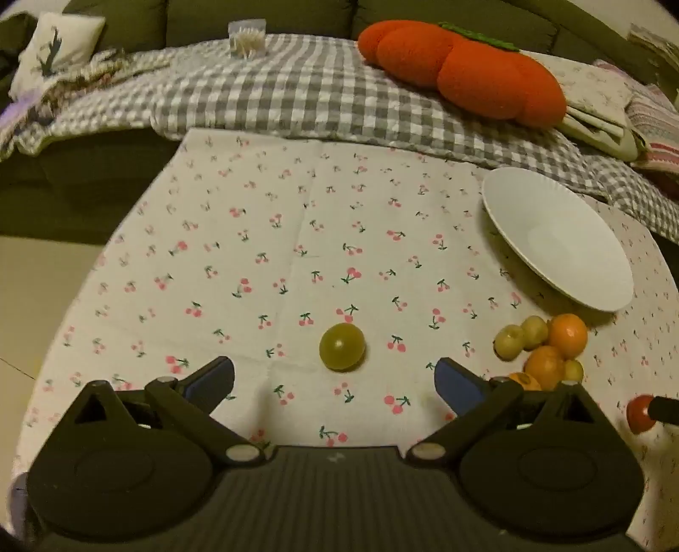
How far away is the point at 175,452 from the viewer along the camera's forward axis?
5.5 cm

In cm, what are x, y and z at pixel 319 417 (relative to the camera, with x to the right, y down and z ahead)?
(-1.0, 8.3, 18.7)

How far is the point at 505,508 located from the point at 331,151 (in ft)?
1.28

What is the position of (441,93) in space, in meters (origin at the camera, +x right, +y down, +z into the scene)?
(0.145, -0.262, 0.358)

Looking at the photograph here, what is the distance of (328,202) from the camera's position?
0.31 m

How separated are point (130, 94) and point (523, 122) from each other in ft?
2.07

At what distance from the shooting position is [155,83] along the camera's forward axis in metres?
0.38

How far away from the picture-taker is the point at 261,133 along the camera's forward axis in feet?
1.22

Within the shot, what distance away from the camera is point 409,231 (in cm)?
29.3

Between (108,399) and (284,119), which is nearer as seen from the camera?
(108,399)

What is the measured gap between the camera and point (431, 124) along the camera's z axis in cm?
36.9

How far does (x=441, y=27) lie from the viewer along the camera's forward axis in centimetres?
36.2

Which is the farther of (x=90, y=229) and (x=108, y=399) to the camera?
(x=90, y=229)

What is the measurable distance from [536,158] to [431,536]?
0.50 m

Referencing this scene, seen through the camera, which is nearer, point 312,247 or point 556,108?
point 312,247

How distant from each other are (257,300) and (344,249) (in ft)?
0.29

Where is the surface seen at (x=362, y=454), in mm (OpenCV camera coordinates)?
(6, 36, 60)

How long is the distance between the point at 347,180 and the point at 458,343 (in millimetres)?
211

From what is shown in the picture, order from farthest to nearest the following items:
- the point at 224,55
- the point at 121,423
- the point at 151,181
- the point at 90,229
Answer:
1. the point at 90,229
2. the point at 224,55
3. the point at 151,181
4. the point at 121,423

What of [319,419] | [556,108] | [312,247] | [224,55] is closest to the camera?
[319,419]

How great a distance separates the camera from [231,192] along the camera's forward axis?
1.010ft

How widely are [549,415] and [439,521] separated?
0.154 feet

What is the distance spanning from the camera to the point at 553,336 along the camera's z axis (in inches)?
8.29
